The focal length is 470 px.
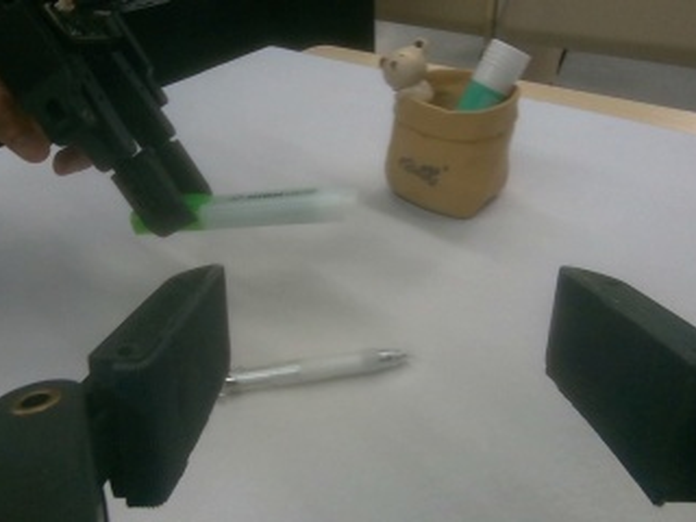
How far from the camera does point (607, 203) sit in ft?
1.07

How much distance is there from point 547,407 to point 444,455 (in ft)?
0.17

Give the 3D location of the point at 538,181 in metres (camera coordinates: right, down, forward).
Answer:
(0.142, -0.059, 0.354)

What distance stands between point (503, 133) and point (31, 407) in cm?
28.5

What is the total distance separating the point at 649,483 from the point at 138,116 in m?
0.27

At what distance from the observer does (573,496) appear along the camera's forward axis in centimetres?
18.2

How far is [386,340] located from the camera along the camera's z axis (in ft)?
0.82

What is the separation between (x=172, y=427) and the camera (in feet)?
0.23

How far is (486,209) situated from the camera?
330mm

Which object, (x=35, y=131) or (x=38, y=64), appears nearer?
(x=38, y=64)

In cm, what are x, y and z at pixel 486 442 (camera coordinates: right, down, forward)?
(5.9, 7.7, 20.2)

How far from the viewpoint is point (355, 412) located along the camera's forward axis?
8.56 inches

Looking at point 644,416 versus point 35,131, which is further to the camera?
point 35,131

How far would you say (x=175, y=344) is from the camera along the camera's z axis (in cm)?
7.2

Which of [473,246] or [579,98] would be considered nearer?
[473,246]

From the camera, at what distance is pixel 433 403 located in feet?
0.71

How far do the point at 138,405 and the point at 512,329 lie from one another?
21.6 centimetres

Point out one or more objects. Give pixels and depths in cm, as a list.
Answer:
- marker (259, 207): 24.1 cm
